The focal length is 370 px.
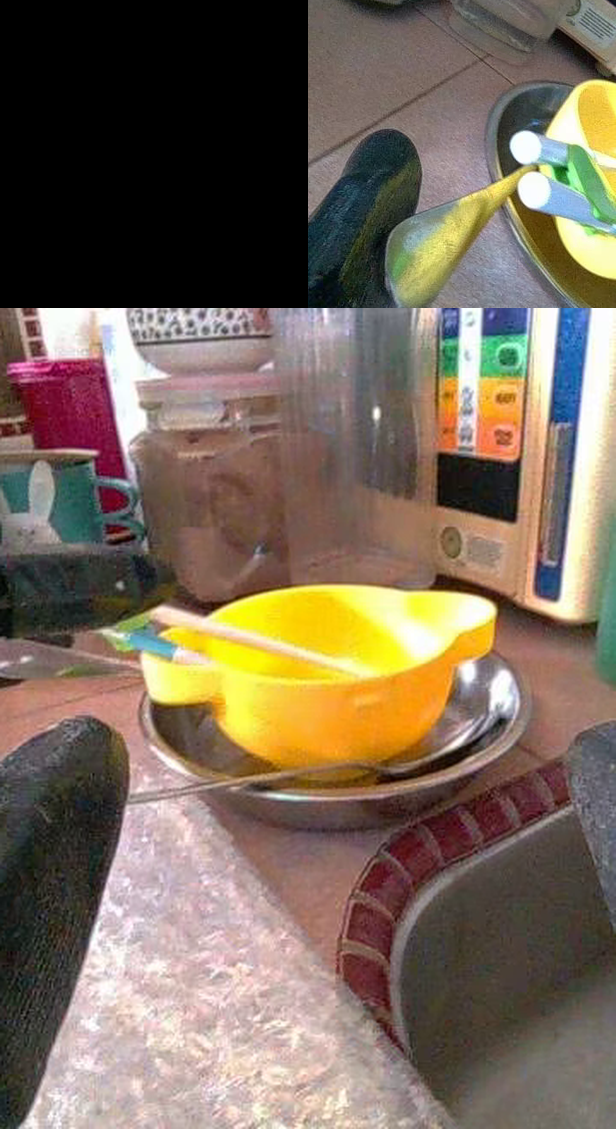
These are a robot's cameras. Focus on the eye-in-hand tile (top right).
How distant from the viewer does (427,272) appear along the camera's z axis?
7.5 centimetres

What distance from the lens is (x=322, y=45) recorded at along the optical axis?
7.92 inches

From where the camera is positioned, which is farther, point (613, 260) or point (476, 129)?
point (476, 129)

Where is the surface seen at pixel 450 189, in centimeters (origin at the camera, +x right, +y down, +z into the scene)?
(-0.5, 1.7, 17.3)

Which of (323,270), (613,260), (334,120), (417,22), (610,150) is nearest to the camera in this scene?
(323,270)

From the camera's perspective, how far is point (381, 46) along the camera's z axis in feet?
0.72

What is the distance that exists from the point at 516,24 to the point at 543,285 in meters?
0.19

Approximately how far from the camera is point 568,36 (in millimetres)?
300

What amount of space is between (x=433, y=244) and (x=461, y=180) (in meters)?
0.10

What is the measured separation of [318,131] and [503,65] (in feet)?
0.48

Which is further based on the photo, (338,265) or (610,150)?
(610,150)

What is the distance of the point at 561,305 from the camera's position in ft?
0.47

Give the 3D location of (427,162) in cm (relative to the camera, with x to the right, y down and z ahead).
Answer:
(-1.6, 0.4, 17.9)

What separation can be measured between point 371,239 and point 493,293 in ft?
0.30

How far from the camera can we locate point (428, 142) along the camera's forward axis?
18.7 centimetres

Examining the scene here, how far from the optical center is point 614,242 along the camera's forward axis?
4.59 inches

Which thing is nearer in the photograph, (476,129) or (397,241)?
(397,241)

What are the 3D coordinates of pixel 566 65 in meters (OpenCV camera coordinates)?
(0.090, -0.076, 0.300)

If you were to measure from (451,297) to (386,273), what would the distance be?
7.6cm

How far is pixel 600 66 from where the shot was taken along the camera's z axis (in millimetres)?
305

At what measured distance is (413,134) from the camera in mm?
187

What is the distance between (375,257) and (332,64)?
15.0cm

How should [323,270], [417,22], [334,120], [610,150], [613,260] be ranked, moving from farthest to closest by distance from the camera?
1. [417,22]
2. [610,150]
3. [334,120]
4. [613,260]
5. [323,270]
